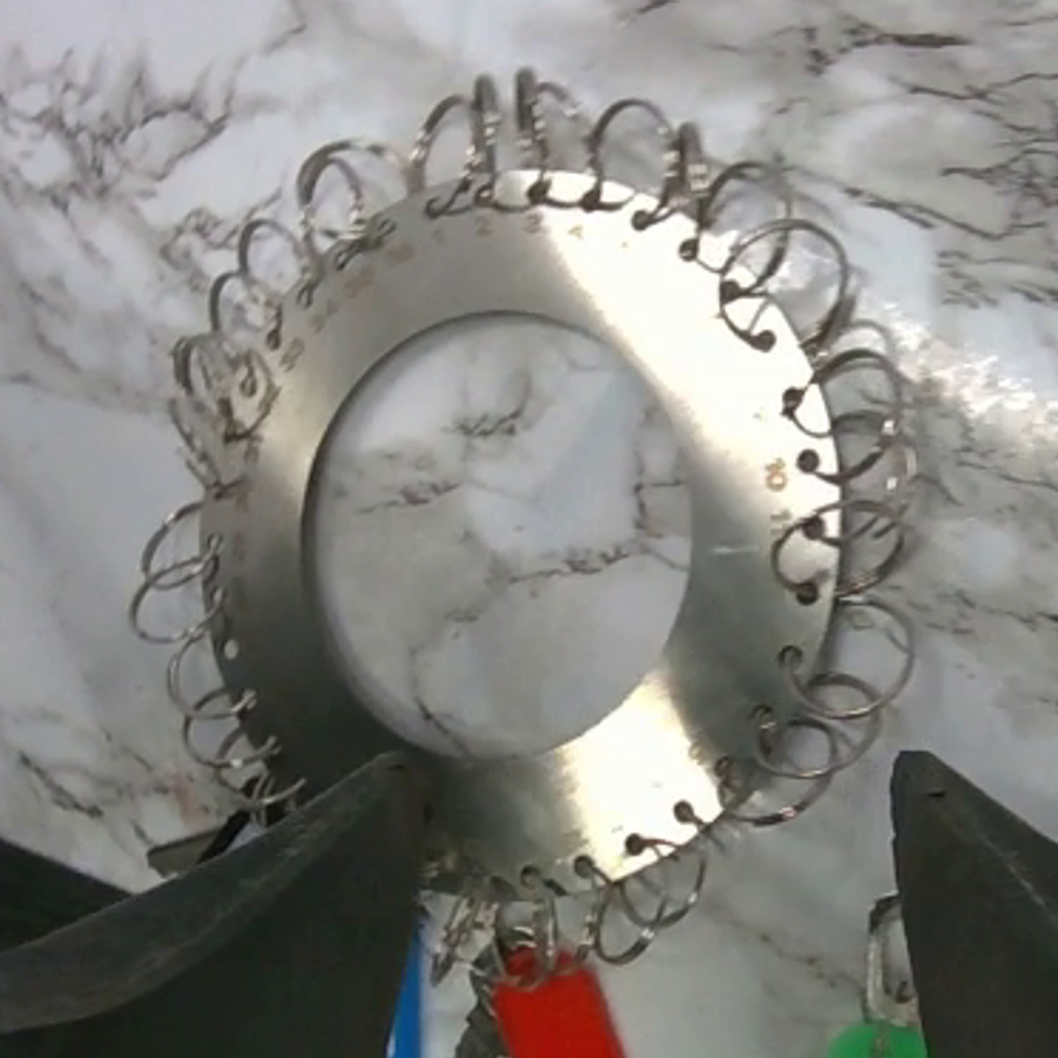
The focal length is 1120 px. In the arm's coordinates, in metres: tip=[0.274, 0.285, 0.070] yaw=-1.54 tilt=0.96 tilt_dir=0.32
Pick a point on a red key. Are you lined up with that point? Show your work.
Red key: pixel (561, 1039)
Going straight down, the gripper lands at: (779, 752)
Error right in the image ≈ -0.045 m
Error up in the image ≈ -0.057 m
Image right, in the arm's axes = (cos(yaw), sin(yaw)) = (cos(-1.54), sin(-1.54)) = (0.031, -1.000)
Image up, in the arm's axes = (-sin(yaw), cos(yaw)) = (1.000, 0.031)
Move = error right × image right + error up × image up = -0.045 × (0.031, -1.000) + (-0.057) × (1.000, 0.031) = (-0.058, 0.043) m
Target = tip + move = (0.274, 0.285) + (-0.058, 0.043) = (0.216, 0.328) m
Distance to move = √((-0.058)² + 0.043²) = 0.072 m
Lined up (within 0.02 m)? 0.072 ≥ 0.02, so no
